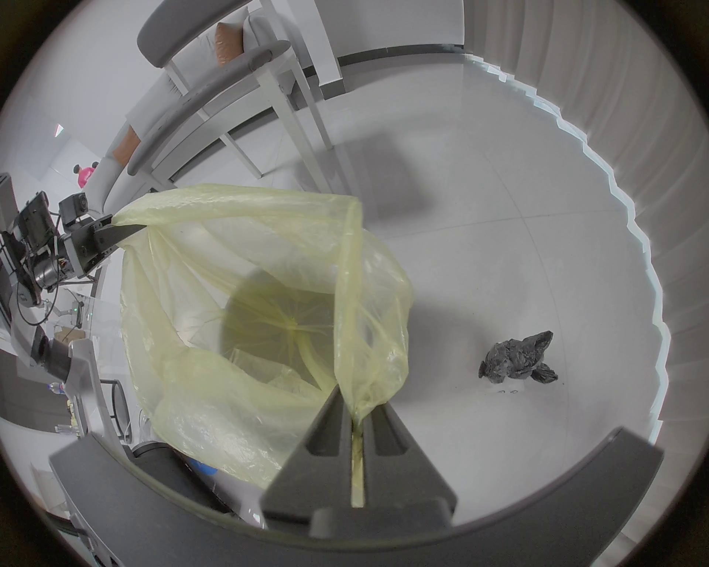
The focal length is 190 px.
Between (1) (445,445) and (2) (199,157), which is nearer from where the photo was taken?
(1) (445,445)

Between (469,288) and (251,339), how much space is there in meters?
0.440

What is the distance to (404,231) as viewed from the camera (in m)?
0.485

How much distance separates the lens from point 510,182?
44.7 centimetres

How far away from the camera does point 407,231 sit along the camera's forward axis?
1.585 ft

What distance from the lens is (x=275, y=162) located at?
736 mm

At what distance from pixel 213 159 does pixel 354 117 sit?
3.245 ft

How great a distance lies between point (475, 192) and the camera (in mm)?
467

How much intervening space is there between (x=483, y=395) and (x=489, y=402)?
2.5 cm

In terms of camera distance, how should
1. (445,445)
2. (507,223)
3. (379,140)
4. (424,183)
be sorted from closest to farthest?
1. (445,445)
2. (507,223)
3. (424,183)
4. (379,140)

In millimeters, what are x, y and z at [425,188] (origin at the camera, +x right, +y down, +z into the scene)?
(208, -280, 509)

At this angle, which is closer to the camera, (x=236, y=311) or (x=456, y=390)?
(x=236, y=311)

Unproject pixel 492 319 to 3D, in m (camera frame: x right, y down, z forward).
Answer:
(0.314, 0.082, 0.373)

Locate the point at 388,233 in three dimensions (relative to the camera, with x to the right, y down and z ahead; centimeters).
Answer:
(9.0, -13.2, 49.5)

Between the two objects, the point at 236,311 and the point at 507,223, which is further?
the point at 507,223

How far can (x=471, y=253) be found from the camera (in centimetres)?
42.5

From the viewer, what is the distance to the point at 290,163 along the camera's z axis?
27.71 inches

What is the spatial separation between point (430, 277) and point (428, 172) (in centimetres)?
34.6

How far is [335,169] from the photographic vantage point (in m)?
0.620

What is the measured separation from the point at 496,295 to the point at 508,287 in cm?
4.0

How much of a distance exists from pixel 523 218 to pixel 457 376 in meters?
0.460

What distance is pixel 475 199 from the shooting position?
18.13 inches

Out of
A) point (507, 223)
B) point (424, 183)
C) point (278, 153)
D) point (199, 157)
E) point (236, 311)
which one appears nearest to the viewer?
point (236, 311)
